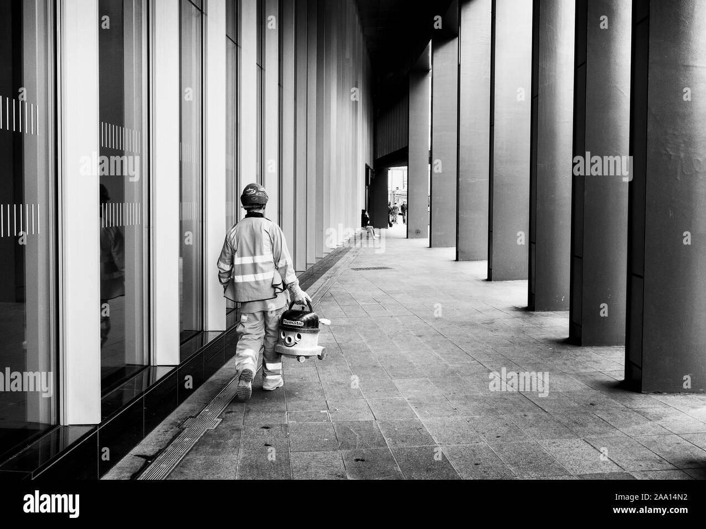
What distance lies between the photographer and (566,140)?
1093cm

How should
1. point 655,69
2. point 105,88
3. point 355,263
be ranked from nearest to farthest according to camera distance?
point 105,88 → point 655,69 → point 355,263

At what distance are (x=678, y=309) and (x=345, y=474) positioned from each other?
356 cm

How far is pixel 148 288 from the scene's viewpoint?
604cm

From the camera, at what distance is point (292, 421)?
5384 millimetres

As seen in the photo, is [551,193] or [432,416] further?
[551,193]

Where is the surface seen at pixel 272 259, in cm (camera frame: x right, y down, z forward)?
(-71, -5, 615)

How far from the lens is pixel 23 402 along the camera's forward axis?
3983 mm

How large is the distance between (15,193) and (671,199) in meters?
5.16

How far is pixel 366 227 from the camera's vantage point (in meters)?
36.0

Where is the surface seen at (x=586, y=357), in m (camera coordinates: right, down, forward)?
(2.57, 1.02, 7.71)

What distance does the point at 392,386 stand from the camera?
6.48 metres

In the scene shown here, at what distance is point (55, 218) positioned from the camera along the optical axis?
4.14 metres

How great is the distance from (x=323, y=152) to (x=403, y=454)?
48.9 ft

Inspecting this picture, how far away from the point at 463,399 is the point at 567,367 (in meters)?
1.76

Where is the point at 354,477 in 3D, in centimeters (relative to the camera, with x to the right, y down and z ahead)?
(1, 128, 422)

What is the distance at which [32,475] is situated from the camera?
11.3ft

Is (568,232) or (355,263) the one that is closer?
(568,232)

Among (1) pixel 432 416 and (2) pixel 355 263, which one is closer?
(1) pixel 432 416

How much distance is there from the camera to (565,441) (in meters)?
4.89

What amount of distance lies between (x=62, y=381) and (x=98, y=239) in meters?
0.91

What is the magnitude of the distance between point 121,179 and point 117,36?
1.09 metres
